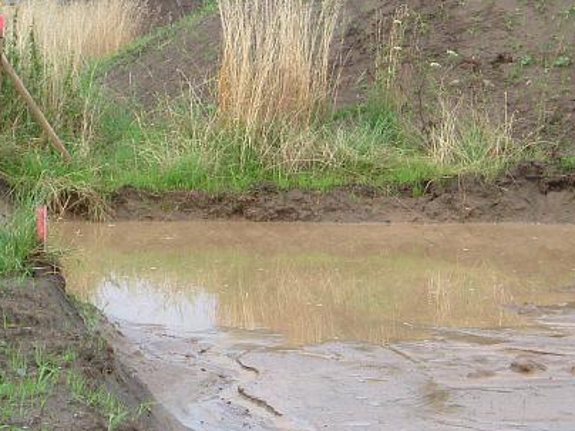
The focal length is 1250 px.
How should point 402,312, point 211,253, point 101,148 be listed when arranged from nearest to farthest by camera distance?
point 402,312 → point 211,253 → point 101,148

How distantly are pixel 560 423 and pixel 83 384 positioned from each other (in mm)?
2411

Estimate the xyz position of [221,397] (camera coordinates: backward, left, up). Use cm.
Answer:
(-681, 36, -99)

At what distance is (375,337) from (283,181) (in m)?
4.66

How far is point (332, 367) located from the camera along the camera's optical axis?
7371 millimetres

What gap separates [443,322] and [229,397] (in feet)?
7.31

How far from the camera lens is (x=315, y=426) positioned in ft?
20.8

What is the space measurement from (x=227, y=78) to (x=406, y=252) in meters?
3.25

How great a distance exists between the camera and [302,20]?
13.6 m

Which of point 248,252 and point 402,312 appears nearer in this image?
point 402,312

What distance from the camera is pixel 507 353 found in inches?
299

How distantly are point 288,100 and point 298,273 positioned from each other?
3489mm

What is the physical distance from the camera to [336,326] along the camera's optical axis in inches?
332

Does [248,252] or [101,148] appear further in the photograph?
[101,148]

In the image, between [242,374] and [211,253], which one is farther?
[211,253]

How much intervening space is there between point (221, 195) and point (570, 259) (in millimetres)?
3550

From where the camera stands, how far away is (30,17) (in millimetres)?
18849

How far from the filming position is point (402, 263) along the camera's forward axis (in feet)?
34.8

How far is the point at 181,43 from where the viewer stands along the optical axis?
17.6m

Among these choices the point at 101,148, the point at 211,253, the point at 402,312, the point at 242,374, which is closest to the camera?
the point at 242,374

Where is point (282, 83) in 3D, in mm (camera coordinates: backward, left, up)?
(-13174, 53, 1401)

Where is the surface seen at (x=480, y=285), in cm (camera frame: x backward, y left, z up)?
(-981, -152, -55)

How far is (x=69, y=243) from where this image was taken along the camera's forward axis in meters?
10.9
